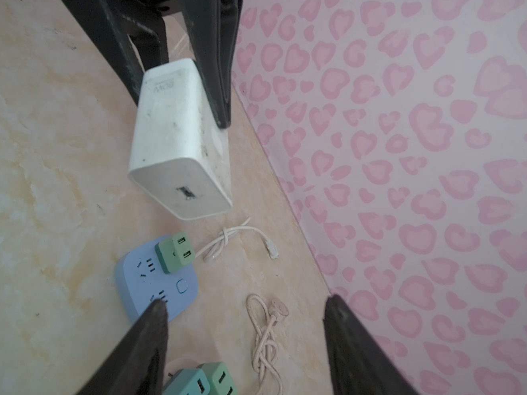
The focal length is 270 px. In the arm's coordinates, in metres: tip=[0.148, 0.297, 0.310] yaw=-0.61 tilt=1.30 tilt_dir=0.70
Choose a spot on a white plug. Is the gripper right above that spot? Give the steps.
White plug: at (180, 147)
Where the gripper would land: (27, 379)
Offset right in the picture ~ -0.038 m (measured in the arm's xy plane; from this camera angle, the point appears right of the landing spot)
Offset up in the picture ~ 0.047 m
Picture right, in the arm's axes = (cos(yaw), sin(yaw)) = (cos(-0.61), sin(-0.61)) = (0.820, -0.573)
Picture up, in the arm's axes = (-sin(yaw), cos(yaw)) = (0.573, 0.820)
Move = offset right * picture right + offset up * picture up = -0.038 * (0.820, -0.573) + 0.047 * (0.573, 0.820) = (-0.004, 0.060) m
Goal = tip + move = (0.148, 0.297) + (-0.004, 0.060) = (0.144, 0.357) m
Length of the move = sqrt((-0.004)**2 + 0.060**2) = 0.060 m
Lined up (within 0.02 m)? 0.060 >= 0.02, so no
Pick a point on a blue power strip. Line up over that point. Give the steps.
Blue power strip: at (145, 284)
Where the gripper would land: (27, 379)
Offset right in the picture ~ 0.081 m
Offset up in the picture ~ 0.093 m
Picture right, in the arm's axes = (cos(yaw), sin(yaw)) = (cos(-0.61), sin(-0.61)) = (0.820, -0.573)
Picture up, in the arm's axes = (-sin(yaw), cos(yaw)) = (0.573, 0.820)
Move = offset right * picture right + offset up * picture up = 0.081 * (0.820, -0.573) + 0.093 * (0.573, 0.820) = (0.120, 0.030) m
Goal = tip + move = (0.148, 0.297) + (0.120, 0.030) = (0.268, 0.327) m
Length of the move = sqrt(0.120**2 + 0.030**2) = 0.124 m
Already lined up (within 0.02 m)? 0.124 >= 0.02, so no
